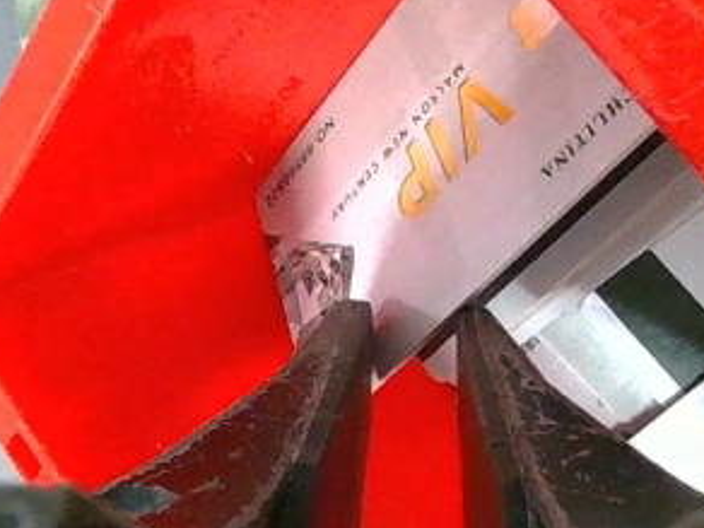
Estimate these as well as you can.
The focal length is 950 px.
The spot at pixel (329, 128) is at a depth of 18.3cm.
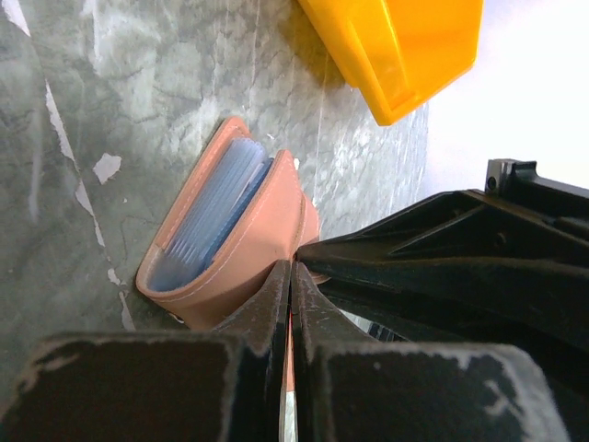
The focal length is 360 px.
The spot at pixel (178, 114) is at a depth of 11.8cm.
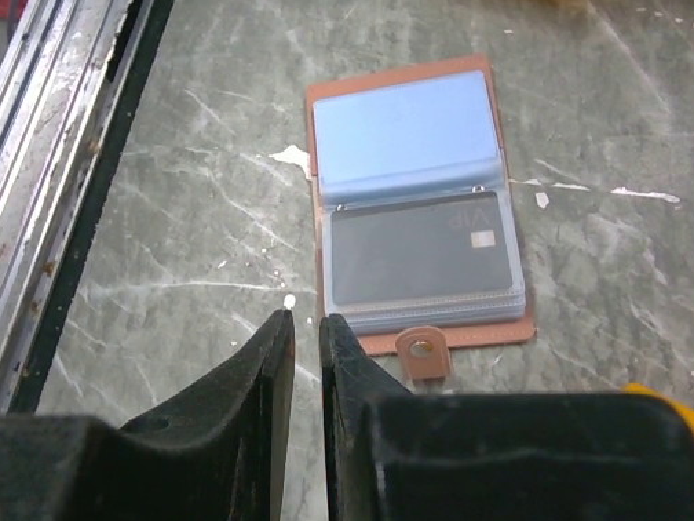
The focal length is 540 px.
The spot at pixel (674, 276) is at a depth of 26.0cm.
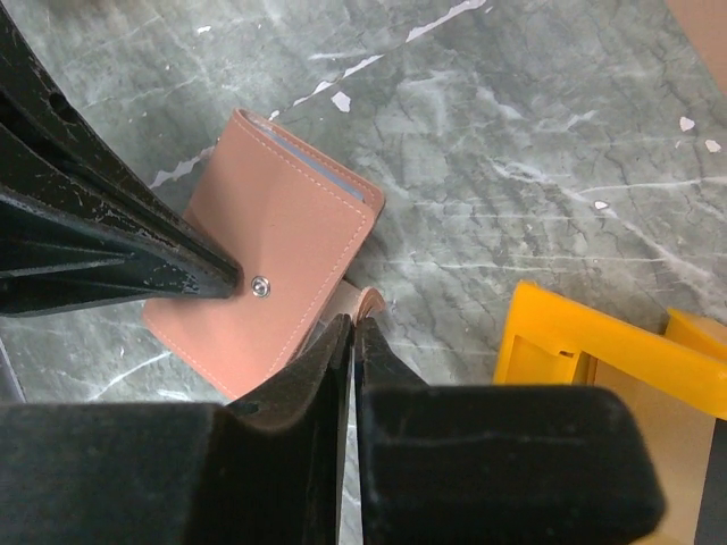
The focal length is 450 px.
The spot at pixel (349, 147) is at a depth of 18.1cm.
